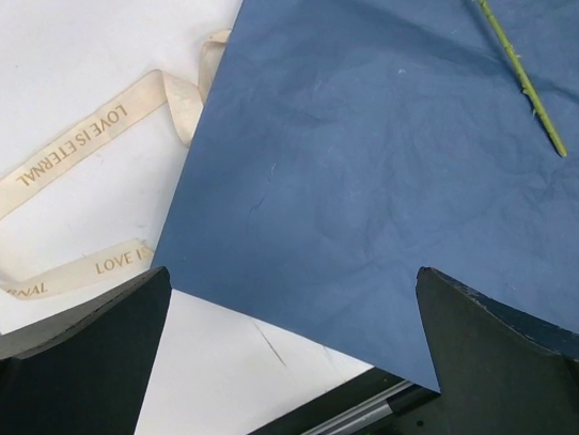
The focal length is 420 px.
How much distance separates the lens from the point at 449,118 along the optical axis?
0.324 meters

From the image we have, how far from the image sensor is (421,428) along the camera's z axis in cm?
37.2

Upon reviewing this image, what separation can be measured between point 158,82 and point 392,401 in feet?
1.112

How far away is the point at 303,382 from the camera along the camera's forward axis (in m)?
0.373

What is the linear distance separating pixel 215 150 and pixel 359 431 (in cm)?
28.5

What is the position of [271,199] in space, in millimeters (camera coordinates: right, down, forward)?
(-15, -13, 340)

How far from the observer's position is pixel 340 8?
0.314 meters

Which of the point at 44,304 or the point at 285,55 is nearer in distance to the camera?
the point at 285,55

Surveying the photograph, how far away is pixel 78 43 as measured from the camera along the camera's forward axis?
0.332m

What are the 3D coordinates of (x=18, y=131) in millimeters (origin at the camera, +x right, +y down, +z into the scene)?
(-223, -70, 347)

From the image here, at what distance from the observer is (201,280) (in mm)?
355

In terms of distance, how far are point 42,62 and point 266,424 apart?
1.202ft

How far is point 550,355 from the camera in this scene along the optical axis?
71 mm

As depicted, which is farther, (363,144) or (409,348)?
(409,348)

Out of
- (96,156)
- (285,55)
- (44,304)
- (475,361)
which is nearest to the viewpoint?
(475,361)

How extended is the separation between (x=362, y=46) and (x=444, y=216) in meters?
0.148

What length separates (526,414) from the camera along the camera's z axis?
0.076 meters

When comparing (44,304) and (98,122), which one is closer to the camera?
(98,122)

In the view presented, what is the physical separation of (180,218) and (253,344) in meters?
0.129

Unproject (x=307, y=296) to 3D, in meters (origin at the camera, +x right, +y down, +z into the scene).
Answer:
(0.015, 0.069, 0.355)

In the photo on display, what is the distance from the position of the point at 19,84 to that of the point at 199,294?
223mm

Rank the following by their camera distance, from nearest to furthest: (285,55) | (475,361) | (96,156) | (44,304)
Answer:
(475,361) → (285,55) → (96,156) → (44,304)

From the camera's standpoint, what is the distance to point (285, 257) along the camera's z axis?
0.349m
